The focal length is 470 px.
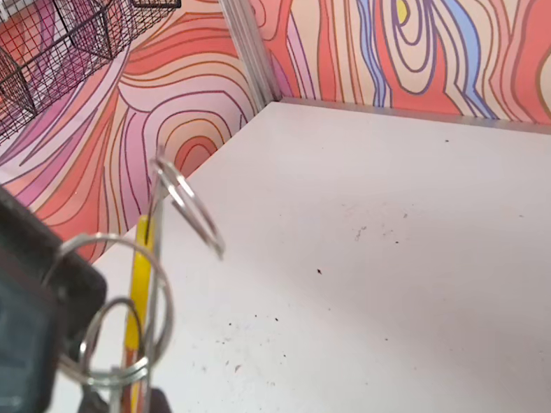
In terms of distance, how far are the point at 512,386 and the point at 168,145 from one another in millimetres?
546

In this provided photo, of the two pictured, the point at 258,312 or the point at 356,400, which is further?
the point at 258,312

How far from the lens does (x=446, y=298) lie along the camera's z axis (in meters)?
0.515

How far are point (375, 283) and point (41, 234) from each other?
488mm

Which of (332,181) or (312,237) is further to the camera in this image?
(332,181)

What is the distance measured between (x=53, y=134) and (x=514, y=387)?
0.577m

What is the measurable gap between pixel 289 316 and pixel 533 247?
0.737 ft

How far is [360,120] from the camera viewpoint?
0.770m

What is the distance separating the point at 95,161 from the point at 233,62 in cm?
31.7

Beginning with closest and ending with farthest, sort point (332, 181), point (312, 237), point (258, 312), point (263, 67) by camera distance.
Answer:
point (258, 312)
point (312, 237)
point (332, 181)
point (263, 67)

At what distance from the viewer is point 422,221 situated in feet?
1.944

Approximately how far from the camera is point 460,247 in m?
0.555

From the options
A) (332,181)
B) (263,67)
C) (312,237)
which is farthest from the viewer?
(263,67)

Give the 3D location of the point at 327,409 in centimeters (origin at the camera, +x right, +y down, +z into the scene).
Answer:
(3.6, 16.0, 45.8)

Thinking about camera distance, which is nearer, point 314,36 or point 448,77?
point 448,77

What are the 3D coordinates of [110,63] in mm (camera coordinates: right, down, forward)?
(-252, -209, 684)

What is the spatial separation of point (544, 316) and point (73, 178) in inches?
22.19

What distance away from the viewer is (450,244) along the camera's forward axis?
0.560 meters

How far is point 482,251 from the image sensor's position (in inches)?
21.48

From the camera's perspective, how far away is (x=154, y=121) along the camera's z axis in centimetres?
77.2

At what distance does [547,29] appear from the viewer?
0.612 meters

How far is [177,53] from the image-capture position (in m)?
0.775

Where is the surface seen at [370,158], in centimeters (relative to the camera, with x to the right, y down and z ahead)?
(11.4, -6.2, 69.6)
